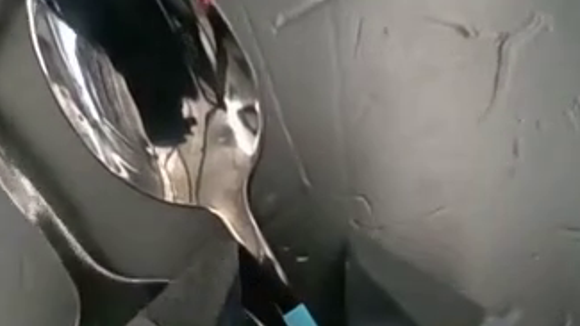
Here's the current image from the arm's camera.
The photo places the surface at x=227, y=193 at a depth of 11 centimetres.
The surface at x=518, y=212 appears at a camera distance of 11 centimetres.
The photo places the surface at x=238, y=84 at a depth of 11 centimetres.
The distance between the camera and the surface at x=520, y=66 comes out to 11 centimetres.
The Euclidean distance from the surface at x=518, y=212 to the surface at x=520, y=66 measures 3 centimetres.
